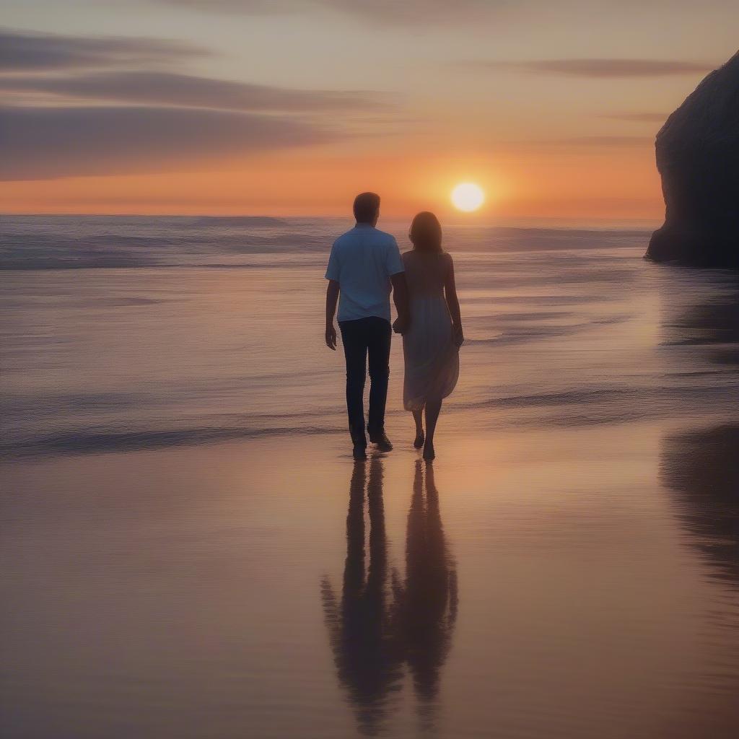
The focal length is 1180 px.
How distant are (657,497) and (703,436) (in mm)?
2132

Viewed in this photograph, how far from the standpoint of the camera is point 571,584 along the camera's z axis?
198 inches

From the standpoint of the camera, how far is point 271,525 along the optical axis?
611 centimetres

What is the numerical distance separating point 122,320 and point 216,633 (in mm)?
15453

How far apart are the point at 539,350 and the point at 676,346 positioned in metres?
1.83

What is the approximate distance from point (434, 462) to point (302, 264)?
36.2m

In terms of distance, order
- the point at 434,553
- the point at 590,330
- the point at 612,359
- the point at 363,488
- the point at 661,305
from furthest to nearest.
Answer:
the point at 661,305
the point at 590,330
the point at 612,359
the point at 363,488
the point at 434,553

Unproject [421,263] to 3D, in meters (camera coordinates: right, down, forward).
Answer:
(0.37, -0.76, 8.36)

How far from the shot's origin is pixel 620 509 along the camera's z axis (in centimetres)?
643

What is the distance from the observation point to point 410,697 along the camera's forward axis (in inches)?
151

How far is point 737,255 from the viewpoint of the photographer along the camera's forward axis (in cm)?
3956

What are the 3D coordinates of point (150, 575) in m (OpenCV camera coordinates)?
(-0.97, 0.91, 5.21)

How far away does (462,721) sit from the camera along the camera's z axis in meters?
3.67

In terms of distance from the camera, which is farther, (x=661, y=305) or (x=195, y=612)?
(x=661, y=305)

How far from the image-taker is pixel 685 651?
4.23 metres

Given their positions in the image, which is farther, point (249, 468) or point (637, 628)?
point (249, 468)

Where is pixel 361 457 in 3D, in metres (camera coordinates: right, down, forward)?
(-0.06, 0.60, 7.99)

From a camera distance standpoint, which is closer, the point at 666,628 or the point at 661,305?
the point at 666,628

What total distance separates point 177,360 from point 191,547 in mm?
8382

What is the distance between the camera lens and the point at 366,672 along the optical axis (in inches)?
161

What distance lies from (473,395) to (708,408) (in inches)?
84.9

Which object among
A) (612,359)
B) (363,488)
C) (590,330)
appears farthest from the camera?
(590,330)

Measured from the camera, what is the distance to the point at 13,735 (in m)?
3.56
